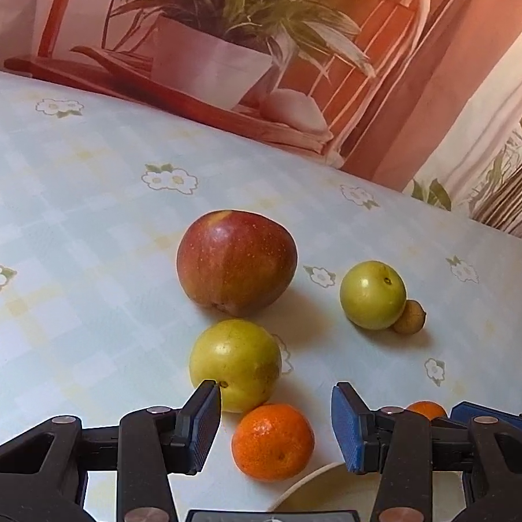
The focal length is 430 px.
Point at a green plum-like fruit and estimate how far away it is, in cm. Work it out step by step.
Position in the image: (373, 295)
Edges: (373, 261), (373, 329)
Size in the image = 329 − 261 = 68 px
Actual size ≈ 4.7 cm
Depth = focal length × actual size ÷ size in the image = 430 × 4.7 ÷ 68 = 29.7 cm
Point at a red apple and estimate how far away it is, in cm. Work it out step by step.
Position in the image: (235, 259)
Edges: (179, 243), (291, 280)
Size in the image = √((291 − 179)² + (280 − 243)²) = 118 px
Actual size ≈ 6.7 cm
Depth = focal length × actual size ÷ size in the image = 430 × 6.7 ÷ 118 = 24.4 cm
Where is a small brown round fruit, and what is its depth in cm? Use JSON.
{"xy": [412, 318], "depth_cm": 30.4}
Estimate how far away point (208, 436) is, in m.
0.116
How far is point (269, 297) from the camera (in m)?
0.248
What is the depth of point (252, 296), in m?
0.240
